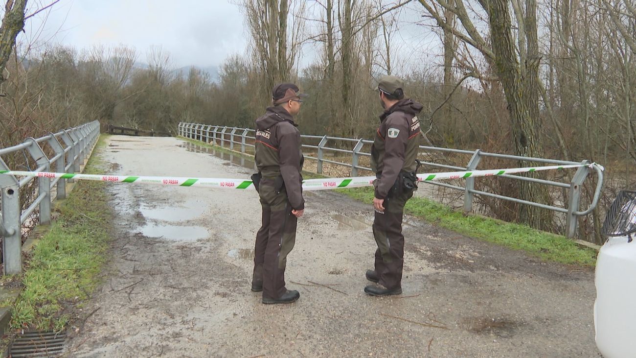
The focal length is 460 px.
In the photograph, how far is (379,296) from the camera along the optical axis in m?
3.97

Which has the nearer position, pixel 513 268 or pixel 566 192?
pixel 513 268

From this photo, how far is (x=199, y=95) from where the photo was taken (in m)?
42.8

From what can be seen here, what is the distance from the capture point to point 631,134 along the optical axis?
8.87m

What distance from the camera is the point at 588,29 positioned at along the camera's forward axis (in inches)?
374

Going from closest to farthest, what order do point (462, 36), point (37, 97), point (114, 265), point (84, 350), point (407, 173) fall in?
1. point (84, 350)
2. point (407, 173)
3. point (114, 265)
4. point (37, 97)
5. point (462, 36)

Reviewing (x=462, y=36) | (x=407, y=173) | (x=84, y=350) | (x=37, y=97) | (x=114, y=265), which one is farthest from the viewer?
(x=462, y=36)

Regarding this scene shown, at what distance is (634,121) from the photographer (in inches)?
349

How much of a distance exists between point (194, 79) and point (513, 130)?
1650 inches

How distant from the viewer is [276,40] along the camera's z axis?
19781 mm

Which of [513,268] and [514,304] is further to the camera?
[513,268]

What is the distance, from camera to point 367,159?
60.7ft

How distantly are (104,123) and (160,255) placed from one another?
1491 inches

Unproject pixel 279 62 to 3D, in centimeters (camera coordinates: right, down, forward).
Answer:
(-170, -505, 1998)

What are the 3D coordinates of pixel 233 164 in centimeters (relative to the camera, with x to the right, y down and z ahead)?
(-270, -47, 1464)

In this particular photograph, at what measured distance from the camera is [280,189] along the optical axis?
3656 mm

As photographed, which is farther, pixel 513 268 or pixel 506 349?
pixel 513 268

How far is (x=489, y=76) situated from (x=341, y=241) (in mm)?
7170

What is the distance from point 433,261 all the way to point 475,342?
72.0 inches

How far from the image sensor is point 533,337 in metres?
3.30

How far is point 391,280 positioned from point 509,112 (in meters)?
4.38

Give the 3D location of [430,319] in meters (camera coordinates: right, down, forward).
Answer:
(0.88, 1.09, 3.57)

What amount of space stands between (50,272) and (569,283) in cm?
481
